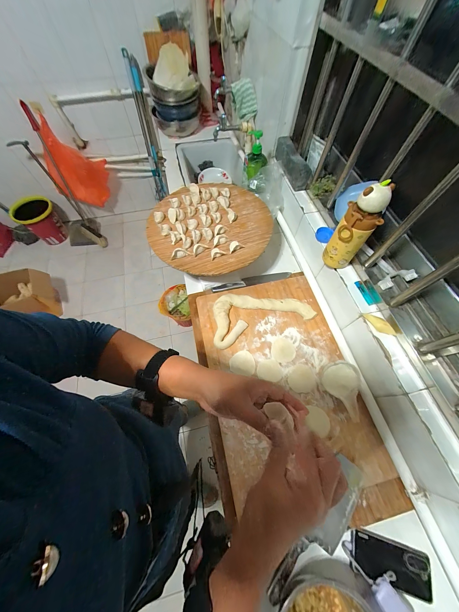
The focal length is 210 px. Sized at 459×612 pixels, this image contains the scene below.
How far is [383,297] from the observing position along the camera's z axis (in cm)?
55.9

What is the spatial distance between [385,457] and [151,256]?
1.740m

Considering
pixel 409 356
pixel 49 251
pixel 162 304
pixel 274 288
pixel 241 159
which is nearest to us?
pixel 409 356

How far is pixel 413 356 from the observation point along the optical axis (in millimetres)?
492

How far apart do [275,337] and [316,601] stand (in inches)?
21.69

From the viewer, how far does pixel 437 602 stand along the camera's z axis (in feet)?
1.494

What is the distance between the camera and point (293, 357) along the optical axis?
0.632m

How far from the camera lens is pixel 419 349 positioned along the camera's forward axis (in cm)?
47.9

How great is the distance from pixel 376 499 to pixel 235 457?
0.344 m

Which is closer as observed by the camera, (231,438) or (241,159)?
(231,438)

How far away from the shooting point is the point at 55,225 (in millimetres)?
1501

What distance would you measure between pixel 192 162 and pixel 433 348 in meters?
1.352

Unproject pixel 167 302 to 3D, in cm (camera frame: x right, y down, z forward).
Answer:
(-38.0, -1.9, 130.3)

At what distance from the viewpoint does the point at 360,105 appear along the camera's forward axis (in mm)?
526

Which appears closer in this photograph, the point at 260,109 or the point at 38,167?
the point at 260,109

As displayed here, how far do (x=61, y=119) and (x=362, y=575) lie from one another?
212.2 centimetres

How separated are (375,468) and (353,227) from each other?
1.847 feet

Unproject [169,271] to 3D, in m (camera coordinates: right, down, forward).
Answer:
(-0.468, -0.269, 1.636)

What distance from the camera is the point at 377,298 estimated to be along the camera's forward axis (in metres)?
0.564

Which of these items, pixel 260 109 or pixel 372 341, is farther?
pixel 260 109

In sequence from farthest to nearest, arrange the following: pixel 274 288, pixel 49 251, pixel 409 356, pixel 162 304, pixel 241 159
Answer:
pixel 49 251, pixel 162 304, pixel 241 159, pixel 274 288, pixel 409 356

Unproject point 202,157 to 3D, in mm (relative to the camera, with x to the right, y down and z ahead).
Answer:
(-151, -833, 1181)

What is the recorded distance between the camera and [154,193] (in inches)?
62.50
